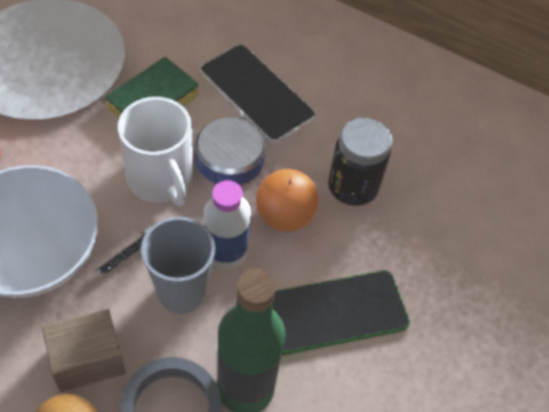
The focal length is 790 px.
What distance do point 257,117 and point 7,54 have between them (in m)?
0.352

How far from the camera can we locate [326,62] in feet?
3.504

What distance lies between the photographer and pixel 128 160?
0.878 meters

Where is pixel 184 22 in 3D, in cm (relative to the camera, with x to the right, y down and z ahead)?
(-12.5, -25.6, 109.3)

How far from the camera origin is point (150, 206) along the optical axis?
92.5 cm

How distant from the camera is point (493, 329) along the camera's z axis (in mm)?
870

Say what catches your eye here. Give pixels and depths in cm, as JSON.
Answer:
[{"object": "mug", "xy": [155, 134], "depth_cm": 94.4}, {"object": "bowl", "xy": [22, 230], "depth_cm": 89.1}, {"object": "phone", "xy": [257, 94], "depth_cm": 101.9}]

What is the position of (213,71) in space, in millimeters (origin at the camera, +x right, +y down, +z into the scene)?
(-81, -178, 1036)

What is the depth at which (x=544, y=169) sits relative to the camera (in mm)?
993

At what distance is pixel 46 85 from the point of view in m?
1.011

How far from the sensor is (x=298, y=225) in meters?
0.887

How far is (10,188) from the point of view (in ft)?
2.914
